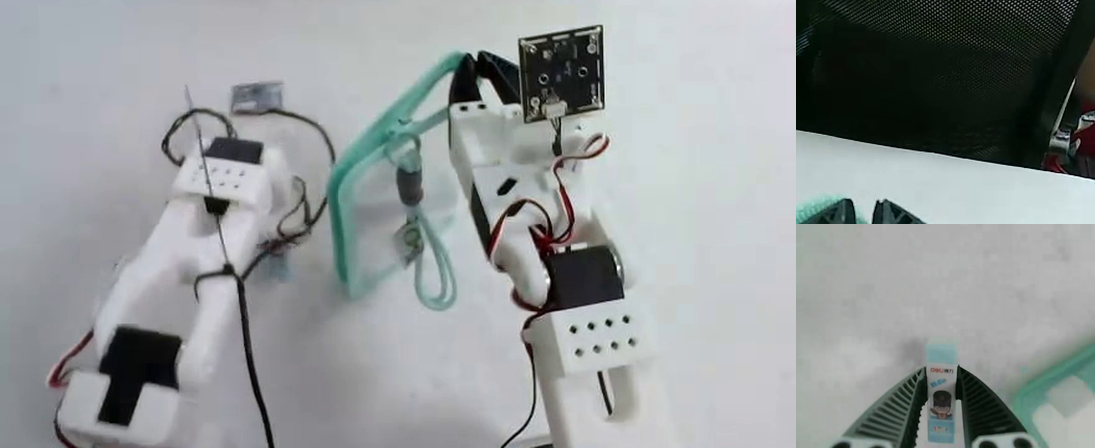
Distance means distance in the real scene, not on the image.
the spot at pixel (884, 170) / the spot at pixel (837, 170) distance	4.1 cm
the spot at pixel (802, 159) range from camera	39.7 cm
the spot at pixel (981, 200) range from camera	38.2 cm
the spot at pixel (884, 170) z distance from camera	39.5 cm
